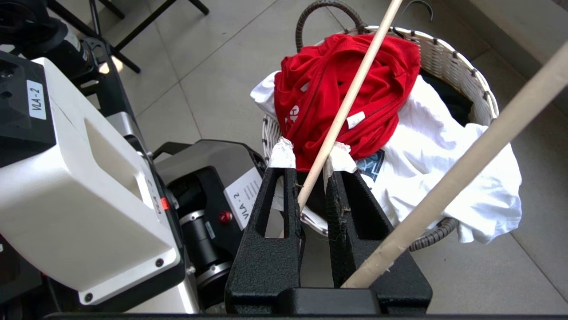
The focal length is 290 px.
(1) Is it pixel column 436, row 272 or pixel column 42, row 297 that's farther from the camera?
A. pixel column 42, row 297
B. pixel column 436, row 272
Solution: B
(2) Please report the distance between the lens and the garment at column 337, row 89.
A. 1283 millimetres
B. 423 millimetres
C. 243 millimetres
D. 737 millimetres
Solution: B
(3) Depth reading at pixel column 76, row 206?
A. 268 millimetres
B. 64 millimetres
C. 131 millimetres
Solution: A
(4) Give me the depth of the basket at column 461, row 66.
A. 263 millimetres
B. 435 millimetres
Solution: B
(5) What depth would a depth sensor at the camera report for pixel column 152, row 243?
A. 181 millimetres
B. 391 millimetres
Solution: B
(6) In terms of depth, which comes first from the camera: pixel column 219, row 135 or pixel column 17, row 72?
A. pixel column 219, row 135
B. pixel column 17, row 72
Solution: B
(7) How much distance separates the camera from pixel column 21, row 77?
A. 241 millimetres
B. 147 millimetres
Solution: A
